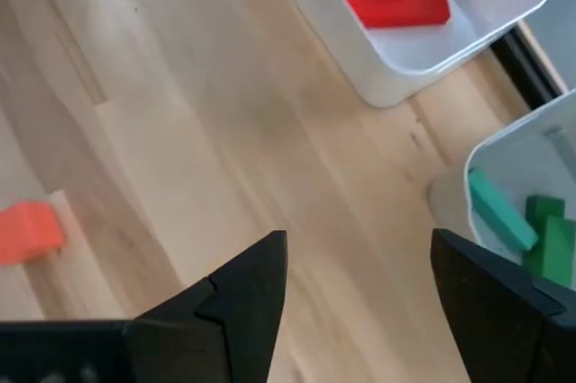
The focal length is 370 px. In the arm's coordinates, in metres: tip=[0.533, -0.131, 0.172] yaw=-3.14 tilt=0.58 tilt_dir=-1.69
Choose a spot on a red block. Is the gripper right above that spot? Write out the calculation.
Red block: at (21, 230)
Spot straight below the gripper: (325, 254)
Error right in the picture ≈ -0.197 m
Error up in the picture ≈ 0.011 m
Picture right, in the arm's axes = (cos(yaw), sin(yaw)) = (cos(-3.14), sin(-3.14)) = (-1.000, -0.002)
Picture up, in the arm's axes = (-sin(yaw), cos(yaw)) = (0.002, -1.000)
Move = error right · picture right + error up · picture up = -0.197 · (-1.000, -0.002) + 0.011 · (0.002, -1.000) = (0.197, -0.011) m
Goal = tip + move = (0.533, -0.131) + (0.197, -0.011) = (0.730, -0.142) m
Distance to move = √(0.197² + (-0.011)²) = 0.197 m
Lined up (within 0.02 m)? 0.197 ≥ 0.02, so no
